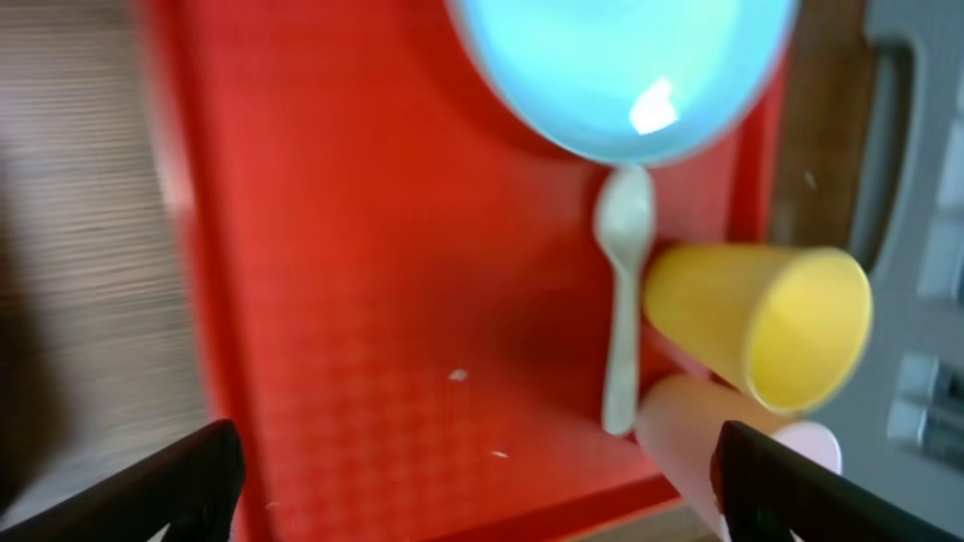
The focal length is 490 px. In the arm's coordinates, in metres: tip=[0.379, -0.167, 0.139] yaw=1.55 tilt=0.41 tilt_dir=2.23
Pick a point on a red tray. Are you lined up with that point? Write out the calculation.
Red tray: at (399, 270)
Spot straight below the gripper: (380, 283)
Error right in the image ≈ 0.009 m
Error up in the image ≈ 0.006 m
Image right, in the arm's axes = (cos(yaw), sin(yaw)) = (cos(1.55), sin(1.55)) = (0.021, 1.000)
Image up, in the arm's axes = (-sin(yaw), cos(yaw)) = (-1.000, 0.021)
Move = error right · image right + error up · image up = 0.009 · (0.021, 1.000) + 0.006 · (-1.000, 0.021) = (-0.006, 0.009) m
Target = tip + move = (0.379, -0.167) + (-0.006, 0.009) = (0.373, -0.158) m
Length of the move = √((-0.006)² + 0.009²) = 0.011 m
Lined up (within 0.02 m)? 0.011 < 0.02, so yes
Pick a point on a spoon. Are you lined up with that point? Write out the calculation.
Spoon: at (624, 228)
Spot straight below the gripper: (380, 283)
Error right in the image ≈ 0.127 m
Error up in the image ≈ 0.024 m
Image right, in the arm's axes = (cos(yaw), sin(yaw)) = (cos(1.55), sin(1.55)) = (0.021, 1.000)
Image up, in the arm's axes = (-sin(yaw), cos(yaw)) = (-1.000, 0.021)
Move = error right · image right + error up · image up = 0.127 · (0.021, 1.000) + 0.024 · (-1.000, 0.021) = (-0.021, 0.128) m
Target = tip + move = (0.379, -0.167) + (-0.021, 0.128) = (0.358, -0.039) m
Length of the move = √((-0.021)² + 0.128²) = 0.130 m
Lined up (within 0.02 m)? 0.130 ≥ 0.02, so no
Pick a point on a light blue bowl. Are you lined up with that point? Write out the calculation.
Light blue bowl: at (630, 76)
Spot straight below the gripper: (380, 283)
Error right in the image ≈ 0.128 m
Error up in the image ≈ 0.102 m
Image right, in the arm's axes = (cos(yaw), sin(yaw)) = (cos(1.55), sin(1.55)) = (0.021, 1.000)
Image up, in the arm's axes = (-sin(yaw), cos(yaw)) = (-1.000, 0.021)
Move = error right · image right + error up · image up = 0.128 · (0.021, 1.000) + 0.102 · (-1.000, 0.021) = (-0.099, 0.130) m
Target = tip + move = (0.379, -0.167) + (-0.099, 0.130) = (0.280, -0.037) m
Length of the move = √((-0.099)² + 0.130²) = 0.163 m
Lined up (within 0.02 m)? 0.163 ≥ 0.02, so no
